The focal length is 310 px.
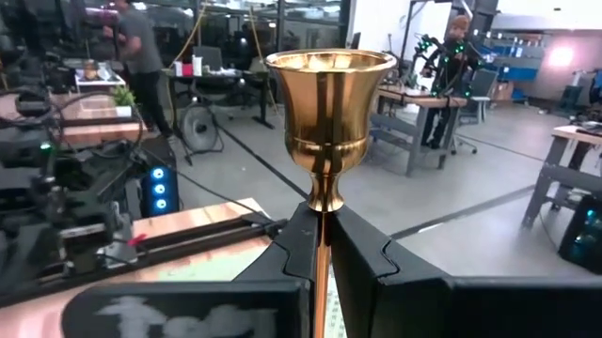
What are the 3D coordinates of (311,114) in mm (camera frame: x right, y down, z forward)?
(3, -14, 82)

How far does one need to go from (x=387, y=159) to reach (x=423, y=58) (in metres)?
1.221

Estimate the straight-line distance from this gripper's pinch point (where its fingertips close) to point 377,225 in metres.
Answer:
2.425

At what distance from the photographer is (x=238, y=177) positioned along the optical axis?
3014mm

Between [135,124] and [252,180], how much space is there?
5.210 ft

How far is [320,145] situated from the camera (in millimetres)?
86

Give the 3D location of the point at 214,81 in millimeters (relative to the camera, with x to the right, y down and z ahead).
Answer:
(-1095, -1117, 3941)

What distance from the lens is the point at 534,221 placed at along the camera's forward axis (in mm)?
2645

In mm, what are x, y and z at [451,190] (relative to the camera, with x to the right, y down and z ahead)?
(1572, 232, 3151)

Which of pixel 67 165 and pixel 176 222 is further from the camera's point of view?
pixel 176 222

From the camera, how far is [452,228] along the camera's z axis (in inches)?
97.29

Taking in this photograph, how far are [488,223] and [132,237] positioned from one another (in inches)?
109.07

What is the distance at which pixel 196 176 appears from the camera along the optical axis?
2.959 meters

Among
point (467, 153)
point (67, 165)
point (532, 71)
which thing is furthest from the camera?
point (532, 71)

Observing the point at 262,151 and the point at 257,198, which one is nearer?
the point at 257,198

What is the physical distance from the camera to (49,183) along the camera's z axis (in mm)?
374

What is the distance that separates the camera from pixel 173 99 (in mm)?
3655

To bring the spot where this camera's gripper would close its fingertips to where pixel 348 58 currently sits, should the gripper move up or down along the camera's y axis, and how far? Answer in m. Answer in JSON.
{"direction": "up", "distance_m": 0.055}

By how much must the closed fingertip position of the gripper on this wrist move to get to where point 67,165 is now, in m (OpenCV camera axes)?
(-0.371, -0.022, 0.361)

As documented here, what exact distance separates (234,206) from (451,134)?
3366mm

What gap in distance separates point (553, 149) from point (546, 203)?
2.287 feet

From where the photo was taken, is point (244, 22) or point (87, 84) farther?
point (244, 22)

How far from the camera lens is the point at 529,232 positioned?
249.7cm

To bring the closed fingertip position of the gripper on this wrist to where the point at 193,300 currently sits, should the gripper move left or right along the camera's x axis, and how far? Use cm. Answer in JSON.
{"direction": "left", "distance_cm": 2.2}

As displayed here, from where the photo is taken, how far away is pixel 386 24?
4.645 meters

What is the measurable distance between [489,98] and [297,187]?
3.082m

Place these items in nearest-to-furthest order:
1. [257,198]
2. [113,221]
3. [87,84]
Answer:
[113,221] → [87,84] → [257,198]
